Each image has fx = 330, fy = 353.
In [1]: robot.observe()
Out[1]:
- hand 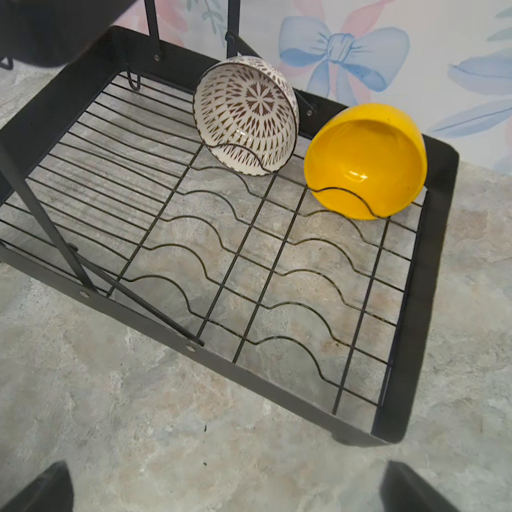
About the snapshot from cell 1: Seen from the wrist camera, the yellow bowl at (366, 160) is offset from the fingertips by 145mm right.
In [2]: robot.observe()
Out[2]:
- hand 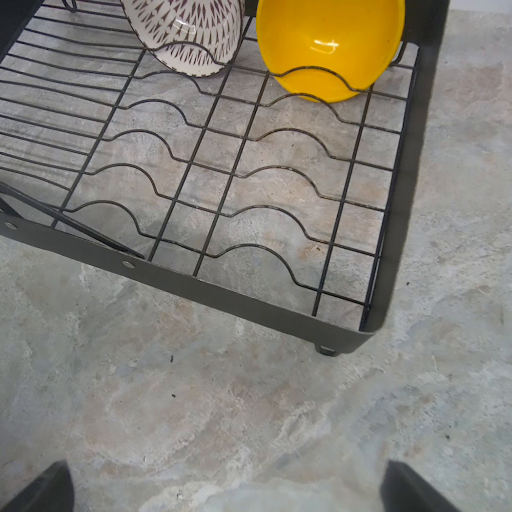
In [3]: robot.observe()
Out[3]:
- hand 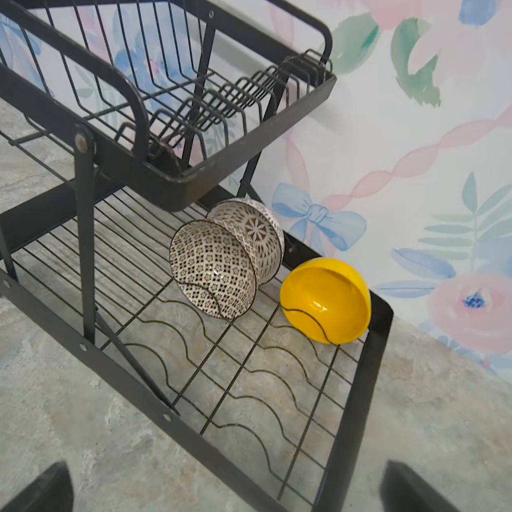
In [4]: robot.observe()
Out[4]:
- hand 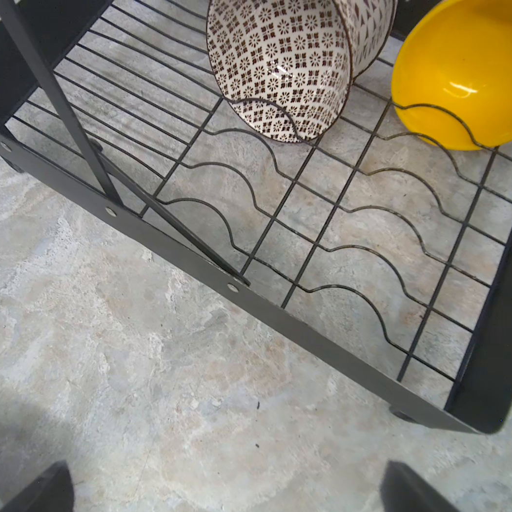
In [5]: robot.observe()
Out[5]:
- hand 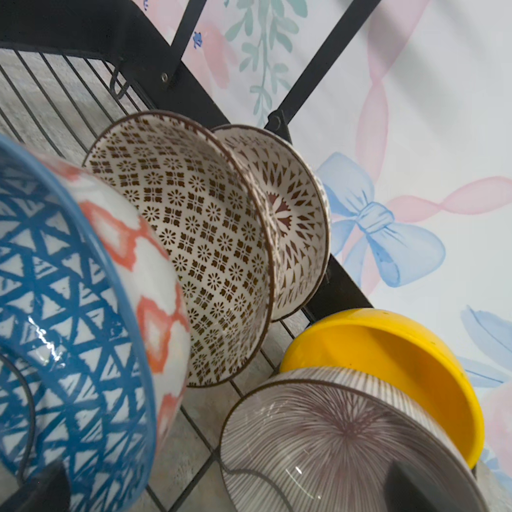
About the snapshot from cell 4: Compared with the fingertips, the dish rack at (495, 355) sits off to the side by 163mm right.
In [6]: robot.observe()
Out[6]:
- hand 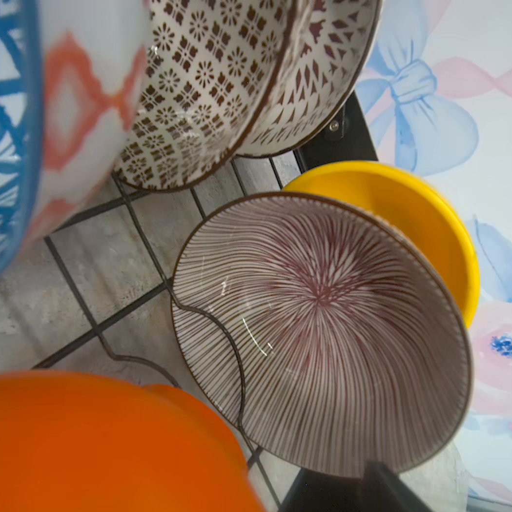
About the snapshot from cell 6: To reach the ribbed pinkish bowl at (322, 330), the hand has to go right.
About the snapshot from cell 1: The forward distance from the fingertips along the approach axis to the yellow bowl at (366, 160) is 291mm.
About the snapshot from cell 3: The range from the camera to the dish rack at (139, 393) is 282mm.
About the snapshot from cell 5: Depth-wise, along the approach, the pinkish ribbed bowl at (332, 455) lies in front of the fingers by 66mm.
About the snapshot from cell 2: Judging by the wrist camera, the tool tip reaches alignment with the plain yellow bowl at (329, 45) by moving up.
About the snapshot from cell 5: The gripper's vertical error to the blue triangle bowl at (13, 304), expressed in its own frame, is 19mm up.
